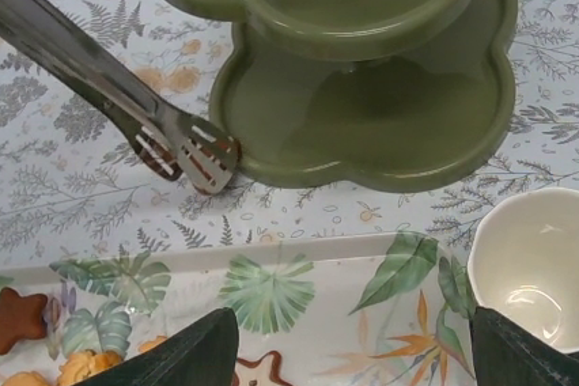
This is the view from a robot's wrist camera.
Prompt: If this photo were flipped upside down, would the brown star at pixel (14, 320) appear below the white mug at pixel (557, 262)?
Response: No.

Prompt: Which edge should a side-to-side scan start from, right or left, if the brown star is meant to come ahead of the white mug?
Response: Left.

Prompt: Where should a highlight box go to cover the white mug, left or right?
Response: Right.

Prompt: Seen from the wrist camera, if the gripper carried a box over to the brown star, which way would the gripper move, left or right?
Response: Left.

